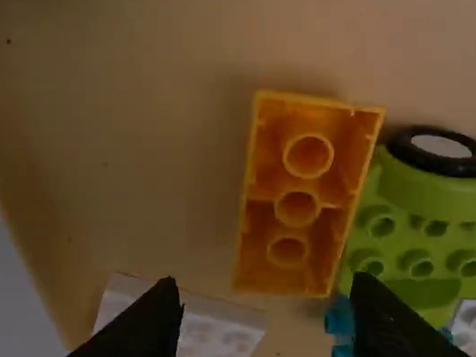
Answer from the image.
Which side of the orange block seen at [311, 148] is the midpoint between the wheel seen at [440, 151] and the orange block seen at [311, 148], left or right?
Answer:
right
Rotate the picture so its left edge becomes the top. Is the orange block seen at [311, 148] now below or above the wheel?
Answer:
above
